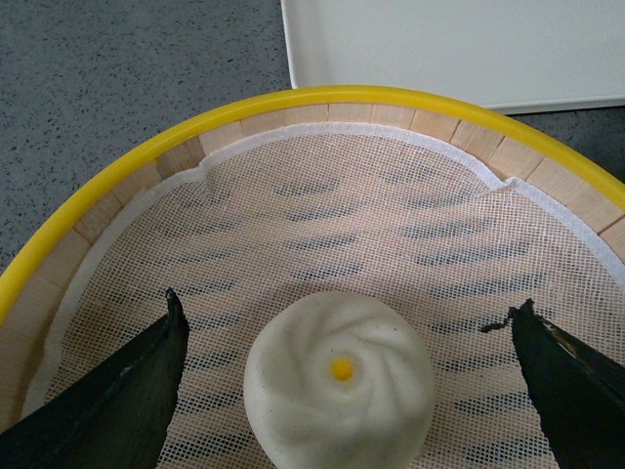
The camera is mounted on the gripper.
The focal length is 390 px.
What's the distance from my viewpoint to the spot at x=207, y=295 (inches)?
5.7 inches
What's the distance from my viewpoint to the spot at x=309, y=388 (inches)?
3.9 inches
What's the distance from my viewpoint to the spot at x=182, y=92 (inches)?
9.3 inches
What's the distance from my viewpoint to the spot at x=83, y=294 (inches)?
5.1 inches
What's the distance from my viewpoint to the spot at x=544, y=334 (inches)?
3.4 inches
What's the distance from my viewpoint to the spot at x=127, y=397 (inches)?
2.8 inches
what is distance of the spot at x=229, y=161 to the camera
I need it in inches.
6.0 inches
